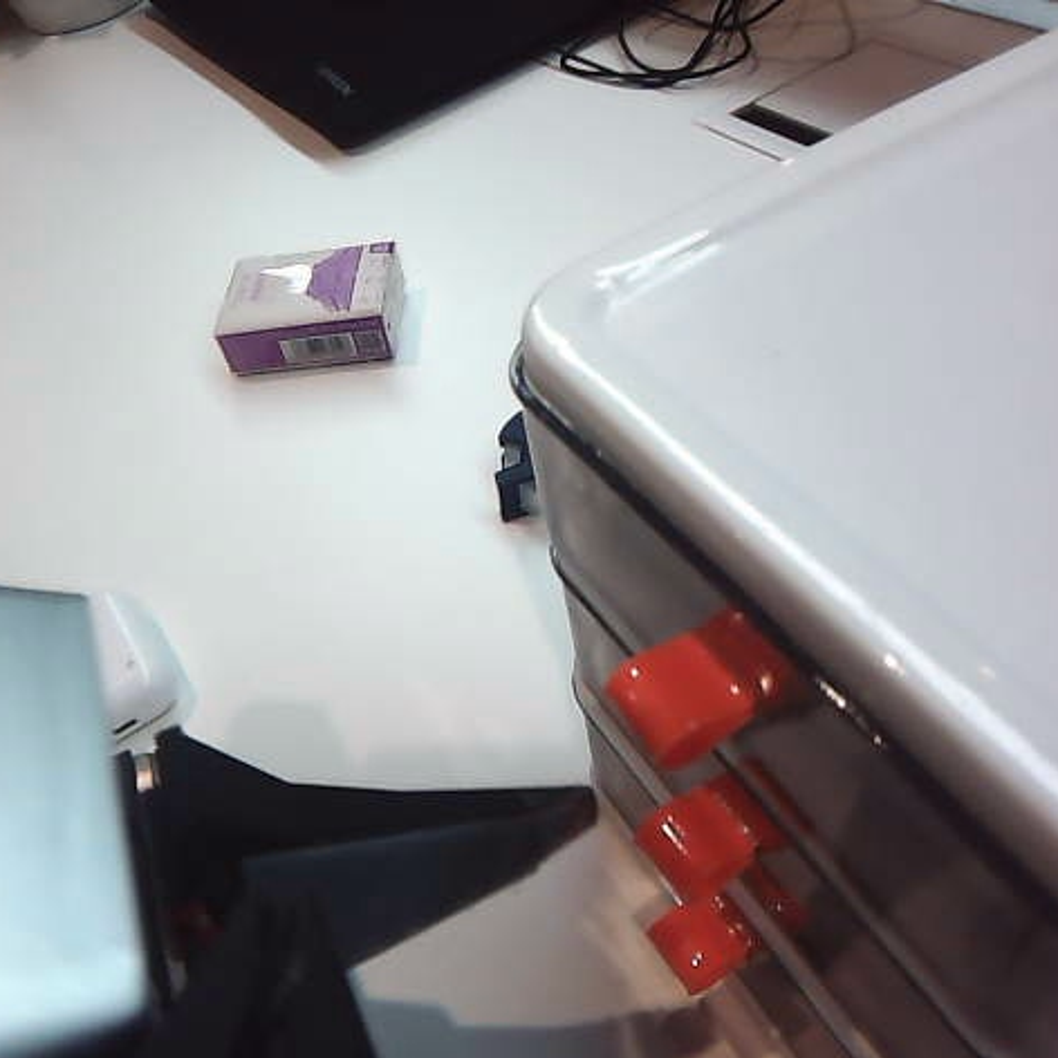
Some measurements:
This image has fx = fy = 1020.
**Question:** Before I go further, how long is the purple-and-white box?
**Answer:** 8.0 cm.

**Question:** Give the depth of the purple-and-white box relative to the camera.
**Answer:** 43.0 cm.

